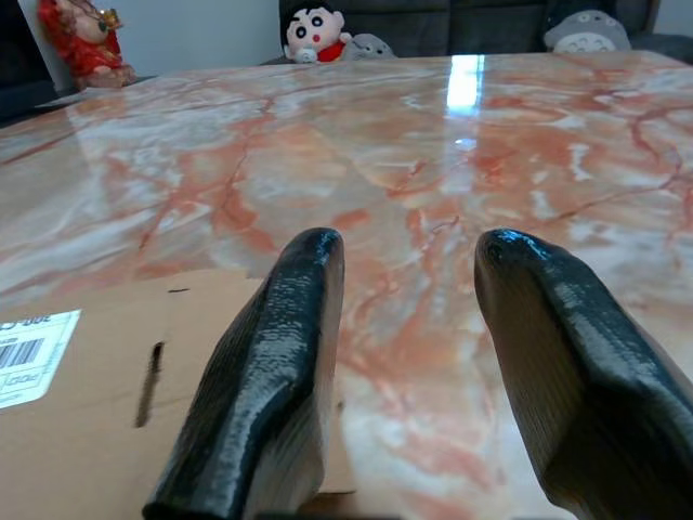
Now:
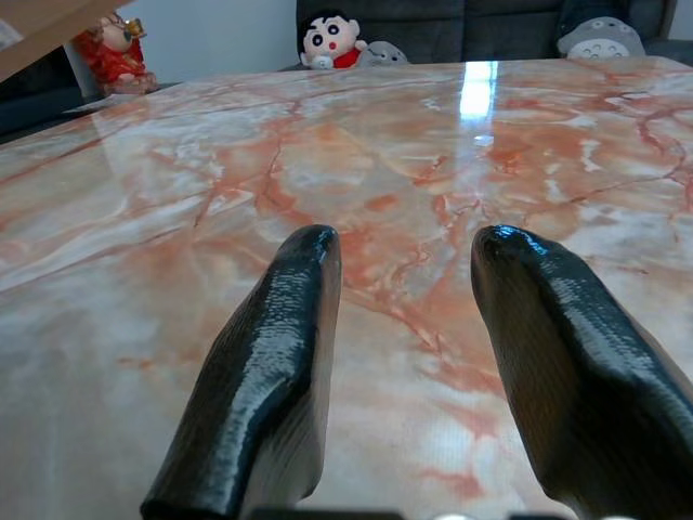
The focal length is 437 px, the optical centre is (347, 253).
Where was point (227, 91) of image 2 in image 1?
[199, 87]
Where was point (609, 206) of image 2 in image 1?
[601, 223]
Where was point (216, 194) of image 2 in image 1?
[169, 208]
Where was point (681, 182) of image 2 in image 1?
[679, 194]
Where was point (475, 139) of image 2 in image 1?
[457, 142]
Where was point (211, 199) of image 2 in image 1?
[163, 214]
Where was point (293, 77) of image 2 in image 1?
[270, 72]
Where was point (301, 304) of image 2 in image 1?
on the gripper
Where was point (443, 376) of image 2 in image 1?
[408, 450]
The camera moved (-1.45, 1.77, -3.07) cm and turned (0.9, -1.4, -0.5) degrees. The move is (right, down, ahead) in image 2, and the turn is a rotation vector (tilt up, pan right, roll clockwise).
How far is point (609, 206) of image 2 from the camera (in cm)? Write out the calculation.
In image 1: (601, 223)
Lens distortion: small
Corrected for the turn = (601, 223) rotated by (-0.9, 1.4, 0.5) degrees = (615, 232)
Parallax in y = 232 - 206 = 26 px
Pixels from centre = 232 - 253 = -21 px
Depth = (focal length · move down - pixels from centre · move ahead) / parallax = (437 · 1.77 - (-21) · (-3.07)) / 26 = (773.49 - 64.47) / 26 = 709.02 / 26 = 27.3 cm
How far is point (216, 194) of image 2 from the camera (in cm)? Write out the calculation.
In image 1: (169, 208)
Lens distortion: small
Corrected for the turn = (169, 208) rotated by (-0.9, 1.4, 0.5) degrees = (182, 214)
Parallax in x = 182 - 216 = -34 px
Pixels from centre = 182 - 347 = -165 px
Depth = (focal length · move right - pixels from centre · move ahead) / parallax = (437 · (-1.45) - (-165) · (-3.07)) / (-34) = (-633.65 - 506.55) / (-34) = -1140.2 / (-34) = 33.5 cm
